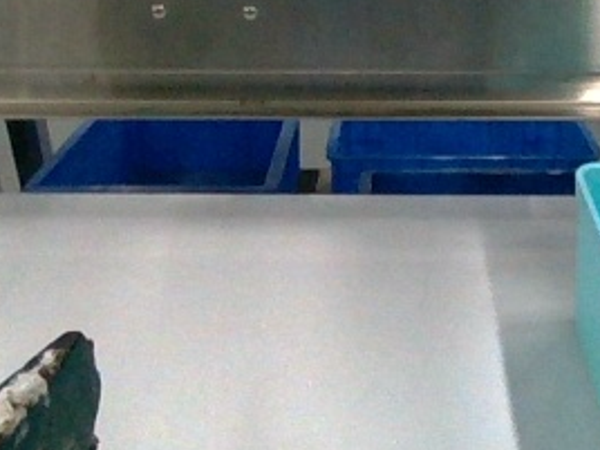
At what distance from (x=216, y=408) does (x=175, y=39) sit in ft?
0.777

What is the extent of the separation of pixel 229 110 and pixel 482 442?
27.6 cm

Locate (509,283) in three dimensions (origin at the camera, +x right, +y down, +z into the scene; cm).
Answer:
(13.1, 3.6, 56.1)

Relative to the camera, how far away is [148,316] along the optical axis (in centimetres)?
56.0

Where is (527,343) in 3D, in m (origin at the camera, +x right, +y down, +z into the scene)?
(0.130, 0.067, 0.513)

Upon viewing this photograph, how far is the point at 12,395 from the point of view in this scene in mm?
90

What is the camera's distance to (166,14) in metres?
0.576

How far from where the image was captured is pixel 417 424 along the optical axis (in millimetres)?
470

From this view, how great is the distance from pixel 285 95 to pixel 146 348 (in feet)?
0.604

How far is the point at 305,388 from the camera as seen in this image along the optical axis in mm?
498

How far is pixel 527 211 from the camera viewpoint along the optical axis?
0.626 metres

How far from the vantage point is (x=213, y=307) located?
1.848 ft

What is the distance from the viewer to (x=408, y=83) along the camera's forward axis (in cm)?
58.3

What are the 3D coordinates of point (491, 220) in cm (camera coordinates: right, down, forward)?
(13.3, -0.3, 62.3)

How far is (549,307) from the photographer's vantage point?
1.767 feet
